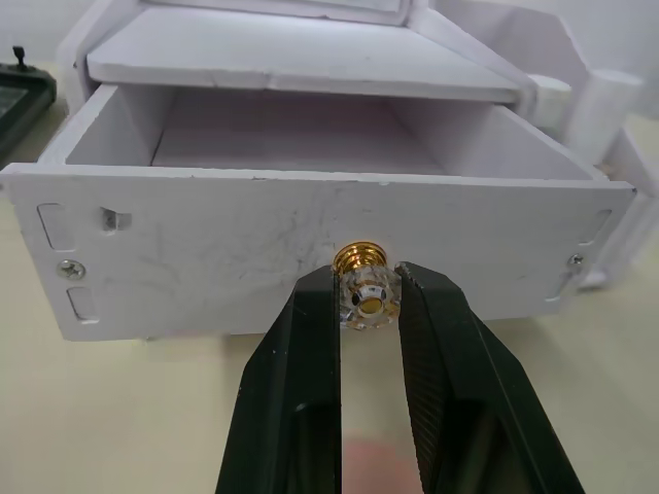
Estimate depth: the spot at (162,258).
100mm

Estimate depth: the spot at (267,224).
98mm

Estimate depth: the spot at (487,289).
125mm

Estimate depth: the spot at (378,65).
166mm

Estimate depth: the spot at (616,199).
112mm

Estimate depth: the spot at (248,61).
147mm

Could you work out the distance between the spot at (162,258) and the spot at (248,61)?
84mm

